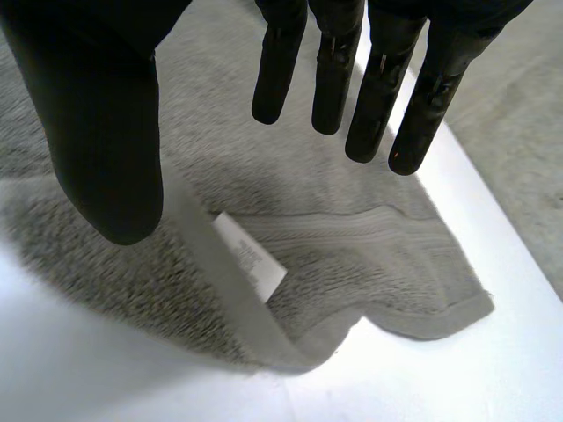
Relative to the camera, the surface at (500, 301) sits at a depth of 17.2 inches.
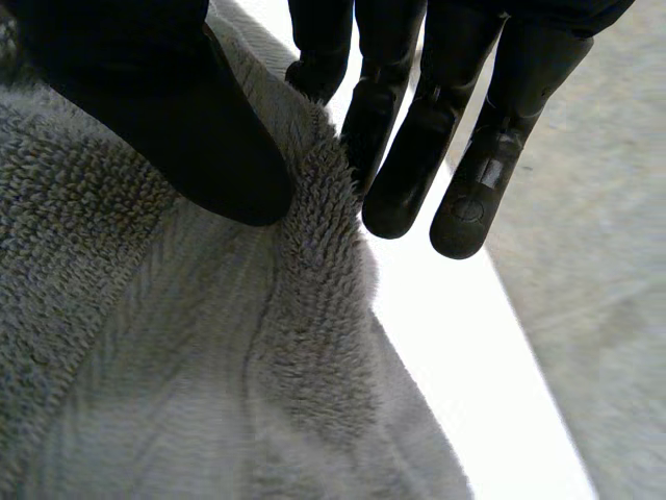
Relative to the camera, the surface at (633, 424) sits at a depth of 16.3 inches.
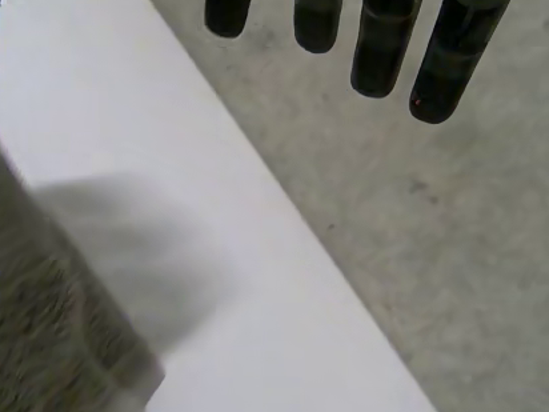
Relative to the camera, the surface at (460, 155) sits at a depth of 20.8 inches.
